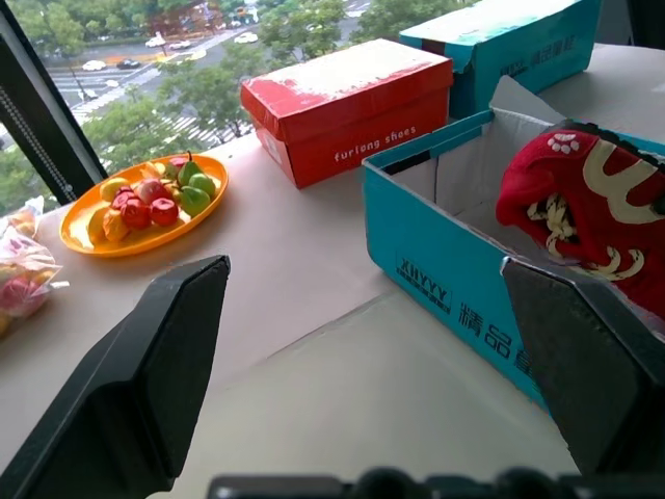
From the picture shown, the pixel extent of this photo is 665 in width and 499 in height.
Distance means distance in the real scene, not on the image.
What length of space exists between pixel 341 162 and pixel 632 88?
402 millimetres

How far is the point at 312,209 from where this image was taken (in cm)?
44.8

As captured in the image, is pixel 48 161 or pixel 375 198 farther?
pixel 48 161

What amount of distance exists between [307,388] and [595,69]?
2.051 feet

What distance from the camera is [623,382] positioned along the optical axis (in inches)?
2.50

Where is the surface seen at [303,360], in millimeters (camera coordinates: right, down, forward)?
(-21, 82, 308)

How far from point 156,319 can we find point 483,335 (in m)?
0.23

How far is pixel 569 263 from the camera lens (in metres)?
0.25

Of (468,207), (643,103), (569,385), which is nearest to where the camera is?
(569,385)

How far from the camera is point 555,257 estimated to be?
0.832 ft

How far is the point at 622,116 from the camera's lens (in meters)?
0.49

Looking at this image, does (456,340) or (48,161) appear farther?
(48,161)

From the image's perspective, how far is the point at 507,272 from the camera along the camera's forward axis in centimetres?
10.2

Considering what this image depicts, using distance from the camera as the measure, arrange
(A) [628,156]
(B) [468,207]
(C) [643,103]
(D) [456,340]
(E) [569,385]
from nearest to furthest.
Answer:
(E) [569,385] < (A) [628,156] < (D) [456,340] < (B) [468,207] < (C) [643,103]

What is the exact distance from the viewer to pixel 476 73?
0.49m

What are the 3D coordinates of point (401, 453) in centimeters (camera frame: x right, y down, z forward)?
(4.1, 12.1, 24.4)

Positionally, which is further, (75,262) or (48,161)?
(48,161)

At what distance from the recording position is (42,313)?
40.1 cm

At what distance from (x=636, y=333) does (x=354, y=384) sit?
9.29 inches

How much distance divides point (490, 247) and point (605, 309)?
16.5cm

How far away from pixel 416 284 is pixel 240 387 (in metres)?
0.15

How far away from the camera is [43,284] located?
15.46 inches

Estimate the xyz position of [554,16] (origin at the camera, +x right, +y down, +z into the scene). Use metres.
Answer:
(0.278, -0.295, 0.508)
